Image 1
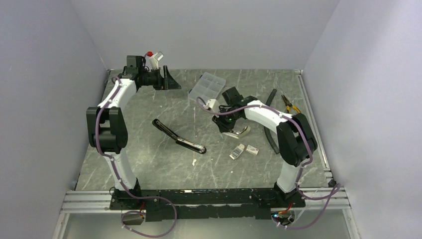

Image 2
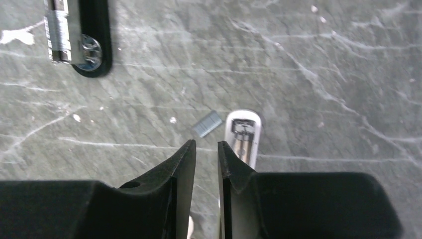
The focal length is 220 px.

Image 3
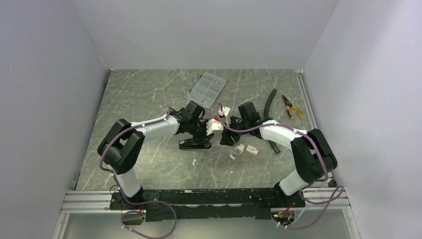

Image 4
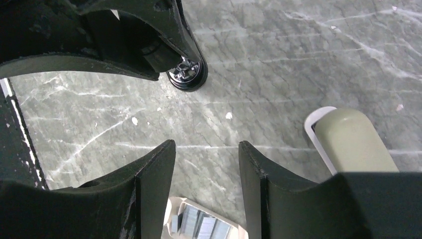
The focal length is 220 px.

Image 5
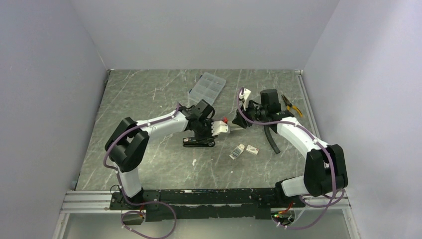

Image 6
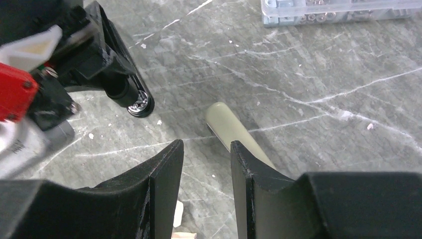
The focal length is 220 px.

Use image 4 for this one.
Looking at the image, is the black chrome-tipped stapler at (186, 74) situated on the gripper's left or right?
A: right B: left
B
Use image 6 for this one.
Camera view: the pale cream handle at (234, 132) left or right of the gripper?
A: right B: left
A
